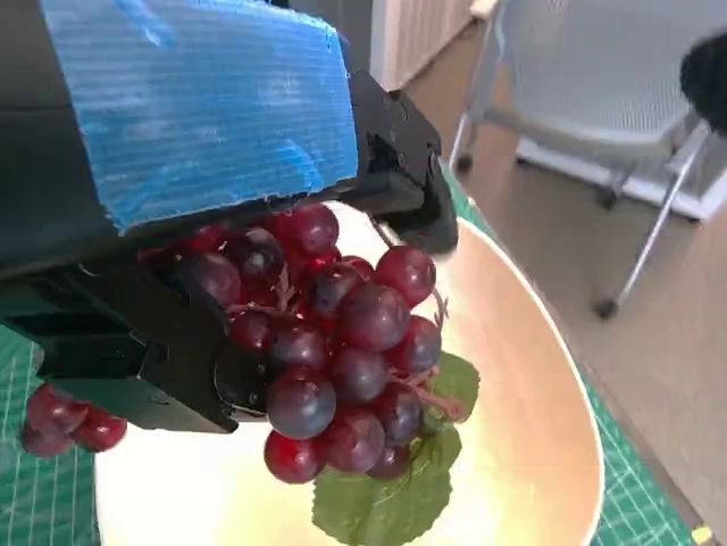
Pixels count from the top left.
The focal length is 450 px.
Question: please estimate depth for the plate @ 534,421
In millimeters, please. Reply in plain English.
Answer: The plate @ 534,421 lies at roughly 244 mm from the camera.

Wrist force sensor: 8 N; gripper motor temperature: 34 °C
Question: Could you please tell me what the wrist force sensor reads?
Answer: 8 N

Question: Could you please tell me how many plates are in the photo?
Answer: There is one plate.

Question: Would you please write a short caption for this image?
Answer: A black robotic gripper with blue tape holds a bunch of red grapes over a plate.

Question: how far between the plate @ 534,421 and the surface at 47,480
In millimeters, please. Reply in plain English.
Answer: In the real scene, the plate @ 534,421 and the surface at 47,480 are separated by 264 mm, point to point.

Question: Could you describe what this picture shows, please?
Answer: A black gripper with a patch of blue tape is at a bunch of dark red grapes with a green leaf above a pale round plate on a green gridded mat, with an office-style chair in the background.

